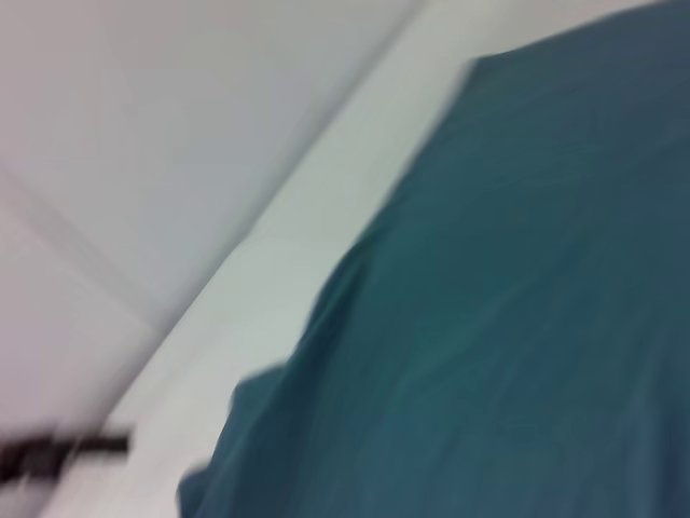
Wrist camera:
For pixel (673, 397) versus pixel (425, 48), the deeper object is pixel (425, 48).
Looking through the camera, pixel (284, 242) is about 82.1 cm away.
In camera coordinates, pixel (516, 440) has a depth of 39.6 cm.
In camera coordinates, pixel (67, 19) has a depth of 84.1 cm.
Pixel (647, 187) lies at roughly 46.0 cm from the camera.
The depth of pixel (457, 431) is 43.2 cm.
